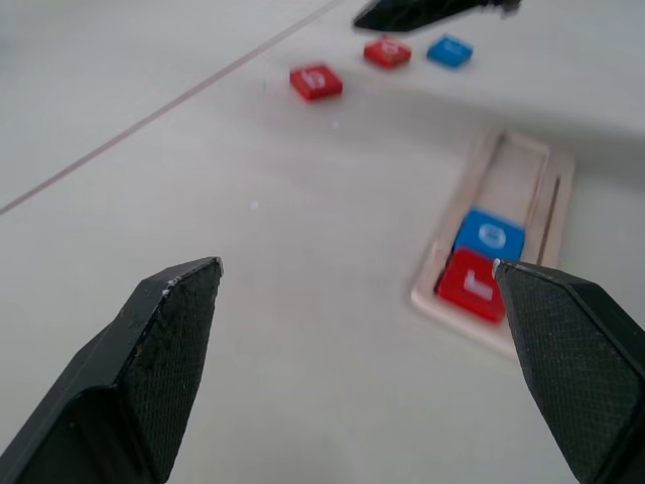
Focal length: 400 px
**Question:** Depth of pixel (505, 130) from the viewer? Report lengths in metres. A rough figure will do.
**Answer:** 0.28m

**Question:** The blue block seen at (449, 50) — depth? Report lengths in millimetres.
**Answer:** 340mm

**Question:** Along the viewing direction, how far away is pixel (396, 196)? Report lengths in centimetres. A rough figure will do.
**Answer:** 23cm

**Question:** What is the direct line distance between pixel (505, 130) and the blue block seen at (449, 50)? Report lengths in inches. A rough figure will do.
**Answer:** 4in

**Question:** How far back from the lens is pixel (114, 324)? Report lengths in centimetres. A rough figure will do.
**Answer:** 6cm

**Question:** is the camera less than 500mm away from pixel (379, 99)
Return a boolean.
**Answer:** True

